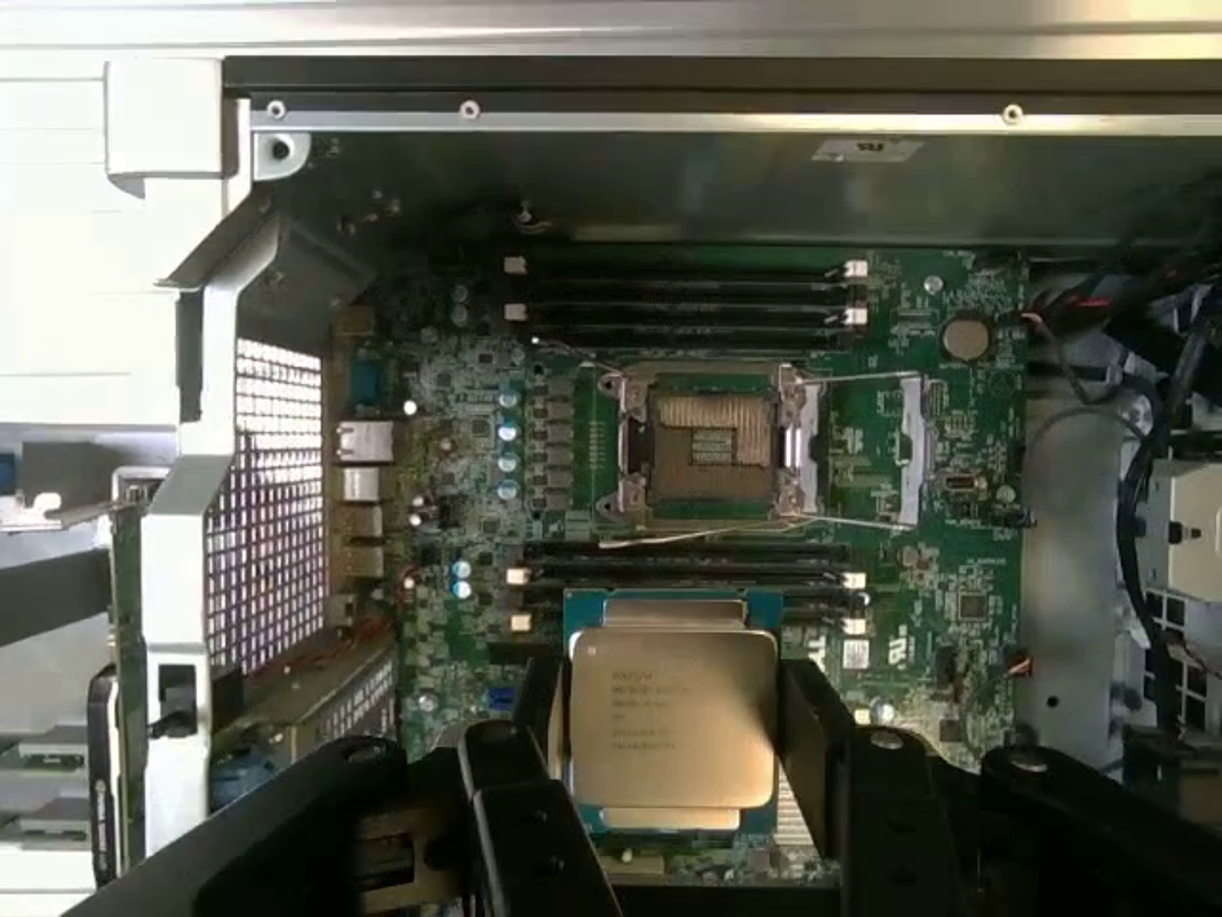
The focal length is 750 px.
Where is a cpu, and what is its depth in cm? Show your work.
Location: (673, 721)
Opposite edges: (668, 593), (668, 830)
Span in pixels = 830 − 593 = 237 px
Physical span ≈ 4.2 cm
Distance from the camera = focal length × physical span / span in pixels = 750 × 4.2 / 237 = 13.3 cm
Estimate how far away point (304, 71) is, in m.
0.193
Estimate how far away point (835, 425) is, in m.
0.347
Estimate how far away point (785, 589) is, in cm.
34.3
